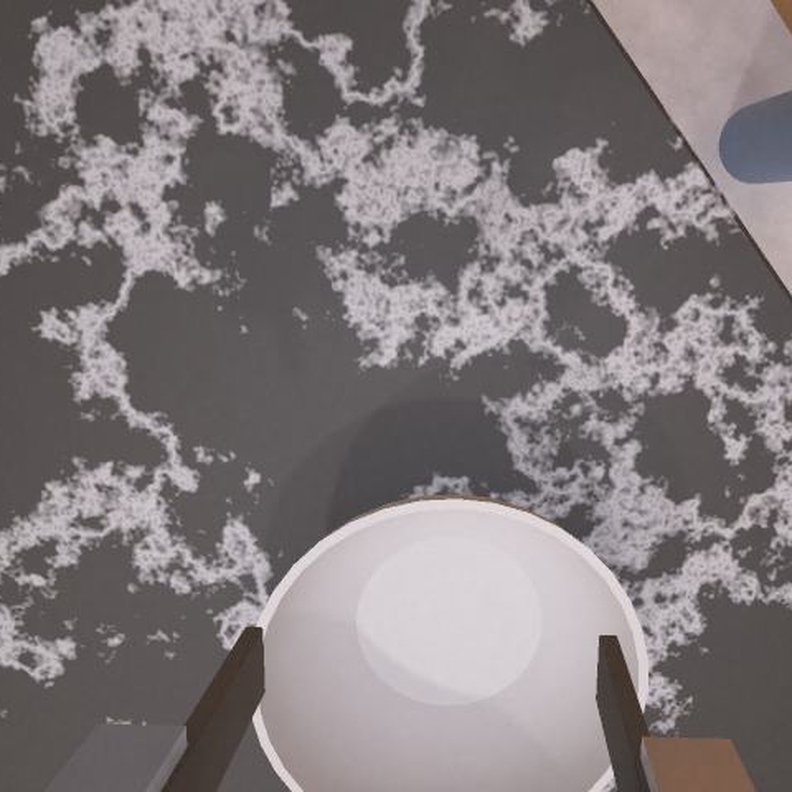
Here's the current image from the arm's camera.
Query: Along the approach direction, how far must the gripper still advance to reach the bowl at (443, 654)?
Options: 189 millimetres | 350 millimetres | 102 millimetres | 648 millimetres
Result: 102 millimetres
Query: From the tips of the fingers, how far is it to the spot at (98, 472)?
Options: 39 millimetres | 153 millimetres | 61 millimetres | 97 millimetres
Result: 153 millimetres
Query: Looking at this frame, how far are the fingertips from the spot at (525, 340)?
Options: 69 millimetres | 39 millimetres | 210 millimetres | 120 millimetres
Result: 120 millimetres
Query: Lateral offset, tool tip to the spot at (129, 73)?
Options: right 94 millimetres | left 94 millimetres
Result: left 94 millimetres
